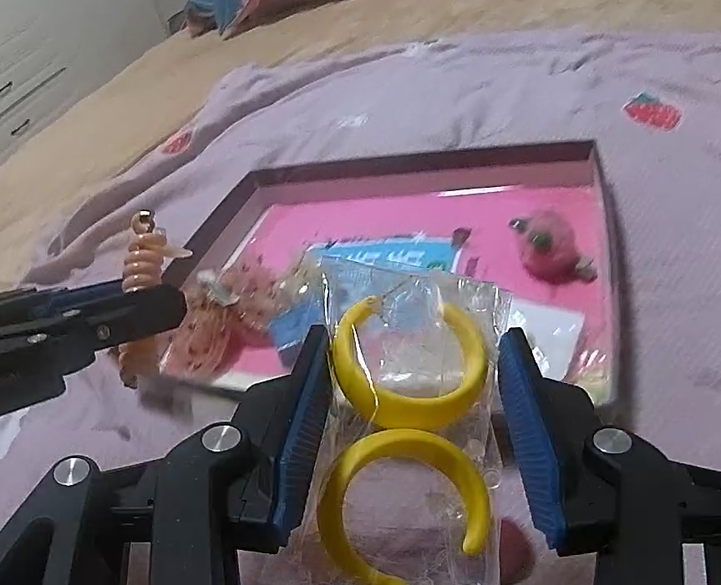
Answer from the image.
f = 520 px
### Depth order question: does the surface at [254, 283] come after the box near [609, 252] going away from the camera?
Yes

### Which sits further from the lens, the surface at [391, 206] or the surface at [655, 407]?
The surface at [391, 206]

### Out of the surface at [511, 205] and the surface at [717, 323], which one is the farther away?
The surface at [511, 205]

### Which is nearer to the camera, would you say: the surface at [140, 405] or the surface at [452, 466]?
The surface at [452, 466]

### What distance separates the surface at [511, 205] from the box near [609, 252]?
Roughly 11.5 centimetres

